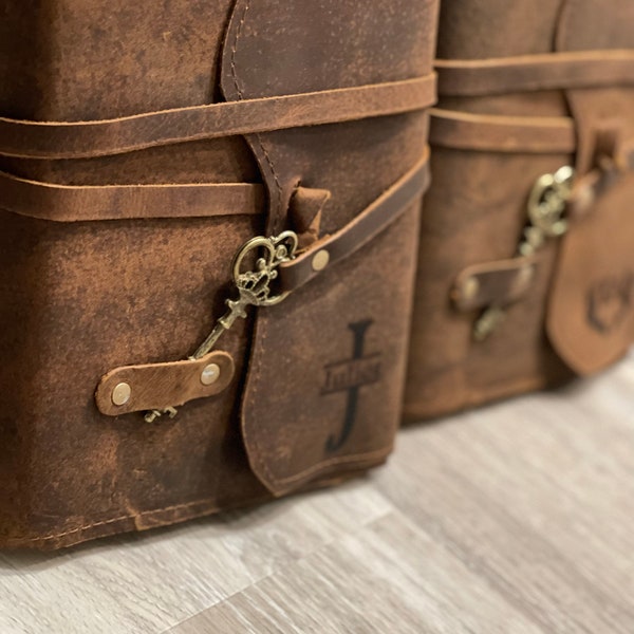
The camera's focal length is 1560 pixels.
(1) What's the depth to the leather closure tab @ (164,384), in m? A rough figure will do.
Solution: 0.53
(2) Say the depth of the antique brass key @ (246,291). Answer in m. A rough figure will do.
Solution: 0.53
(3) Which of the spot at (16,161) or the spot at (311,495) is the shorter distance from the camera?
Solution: spot at (16,161)
